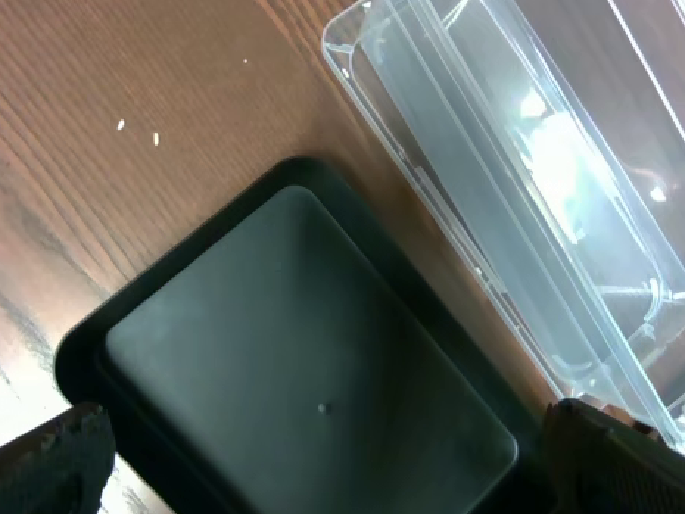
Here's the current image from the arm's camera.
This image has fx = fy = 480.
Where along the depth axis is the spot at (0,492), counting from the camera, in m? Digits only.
0.07
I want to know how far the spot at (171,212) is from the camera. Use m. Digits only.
0.29
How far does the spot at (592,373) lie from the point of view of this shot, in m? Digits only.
0.35
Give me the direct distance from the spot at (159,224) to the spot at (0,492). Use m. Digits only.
0.24
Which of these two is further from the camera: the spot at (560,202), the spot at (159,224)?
spot at (560,202)
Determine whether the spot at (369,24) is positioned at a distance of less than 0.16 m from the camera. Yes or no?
No.
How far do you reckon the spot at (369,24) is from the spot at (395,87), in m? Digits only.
0.05
